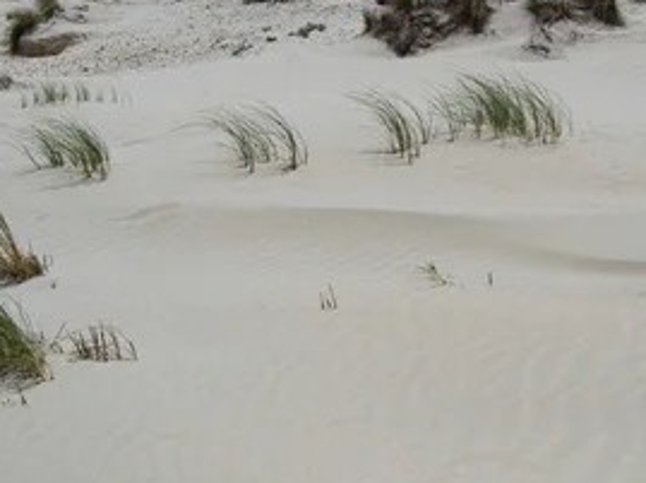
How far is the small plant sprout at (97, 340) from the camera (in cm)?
493.4
